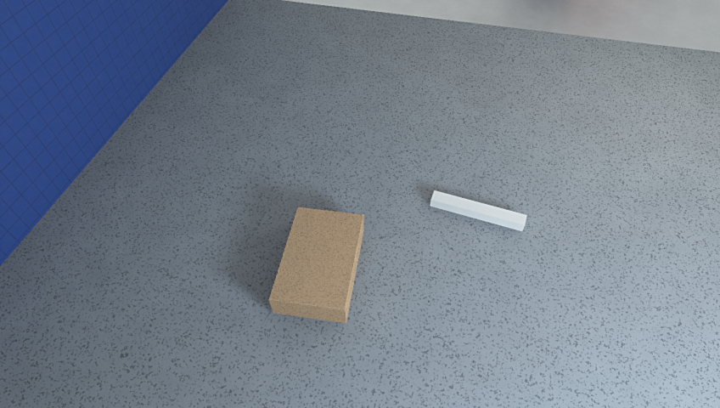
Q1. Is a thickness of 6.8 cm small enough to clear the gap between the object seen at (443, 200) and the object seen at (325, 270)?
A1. yes

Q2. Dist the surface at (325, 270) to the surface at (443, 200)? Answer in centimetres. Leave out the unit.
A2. 21.8

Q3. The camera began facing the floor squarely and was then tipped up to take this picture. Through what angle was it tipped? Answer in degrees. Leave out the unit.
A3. 39

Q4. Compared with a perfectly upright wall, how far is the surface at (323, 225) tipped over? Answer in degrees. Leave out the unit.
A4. 90

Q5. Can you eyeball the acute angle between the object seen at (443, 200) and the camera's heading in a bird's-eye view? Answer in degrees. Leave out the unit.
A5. 68

